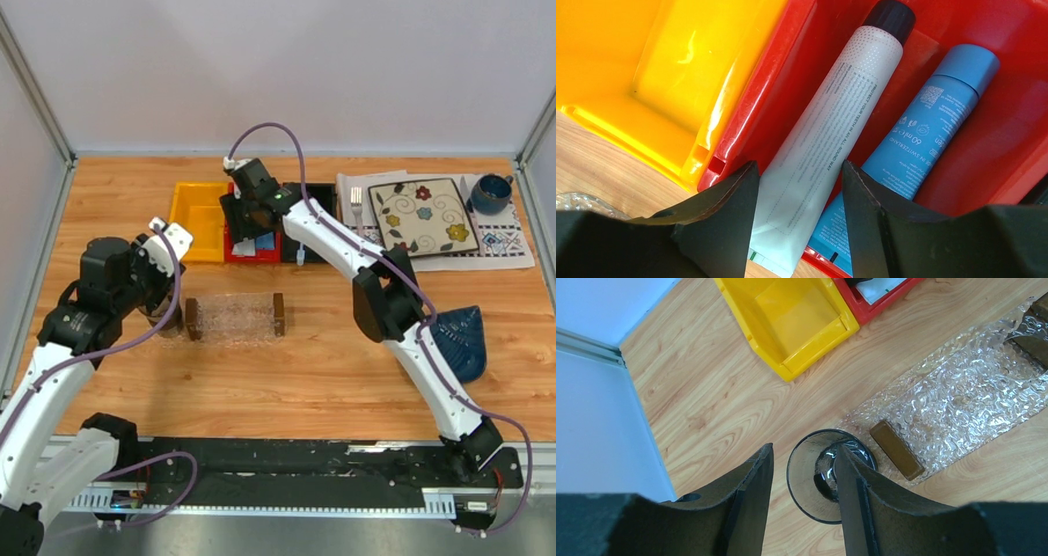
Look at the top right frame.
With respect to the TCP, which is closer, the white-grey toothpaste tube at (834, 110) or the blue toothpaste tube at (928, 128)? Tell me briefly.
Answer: The white-grey toothpaste tube, it's closer.
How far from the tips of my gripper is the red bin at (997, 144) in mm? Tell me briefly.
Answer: I'd put it at 103 mm.
